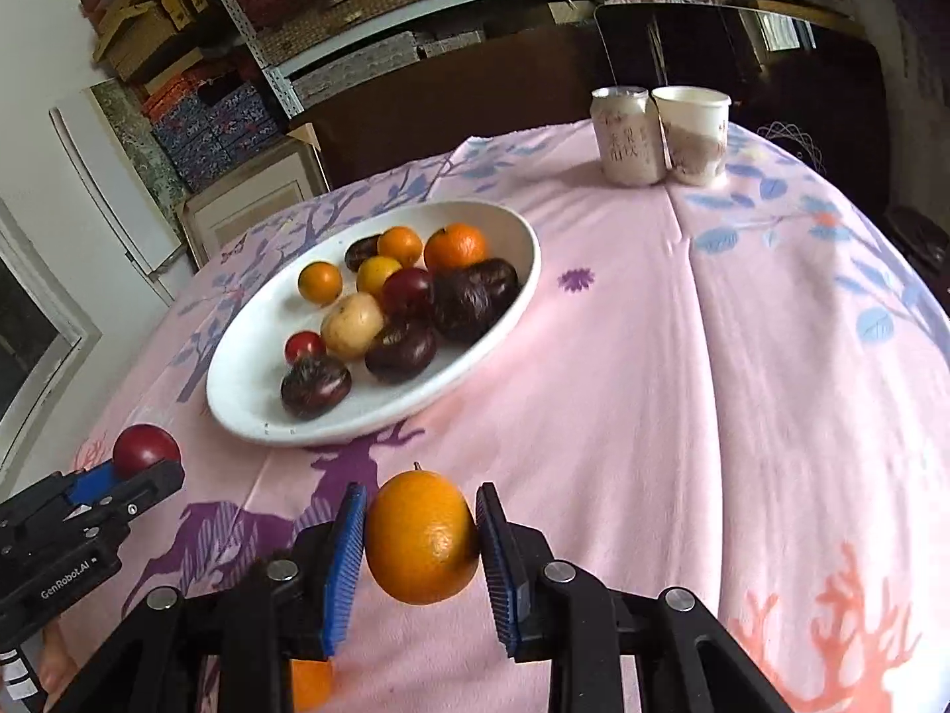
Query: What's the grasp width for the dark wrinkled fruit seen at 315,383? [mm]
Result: 43
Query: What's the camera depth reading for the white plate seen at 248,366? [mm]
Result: 305
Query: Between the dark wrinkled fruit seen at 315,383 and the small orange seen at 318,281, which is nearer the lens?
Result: dark wrinkled fruit
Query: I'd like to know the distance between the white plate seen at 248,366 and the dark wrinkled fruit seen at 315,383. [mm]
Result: 109
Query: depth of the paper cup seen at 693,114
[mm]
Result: 217
